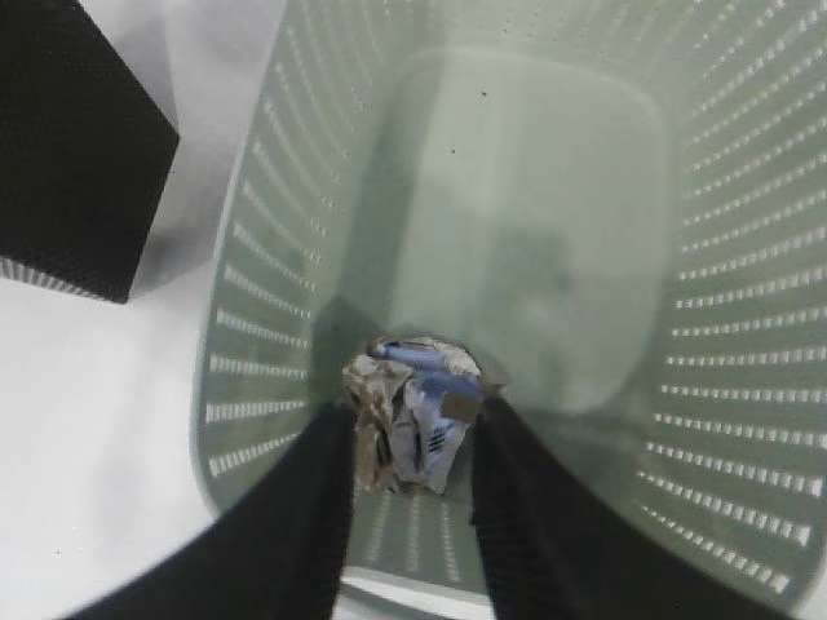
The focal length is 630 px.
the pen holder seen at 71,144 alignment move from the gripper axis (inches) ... 3.7 to the left and 1.4 up
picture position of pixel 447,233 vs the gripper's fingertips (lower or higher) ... higher
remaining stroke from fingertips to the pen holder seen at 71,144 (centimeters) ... 8.3
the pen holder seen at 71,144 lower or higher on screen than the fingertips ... higher
